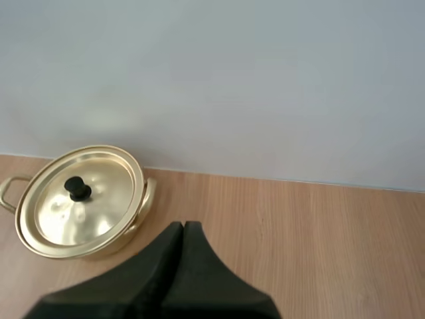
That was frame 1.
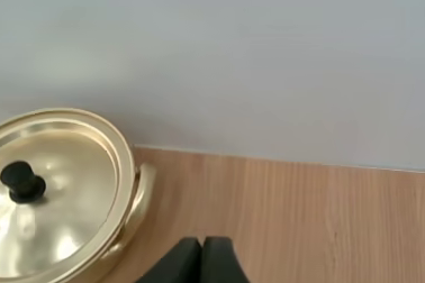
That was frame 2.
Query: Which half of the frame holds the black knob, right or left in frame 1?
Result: left
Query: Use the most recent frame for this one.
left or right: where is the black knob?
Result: left
